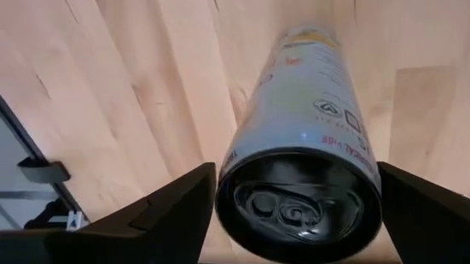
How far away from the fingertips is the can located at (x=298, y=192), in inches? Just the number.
0.8

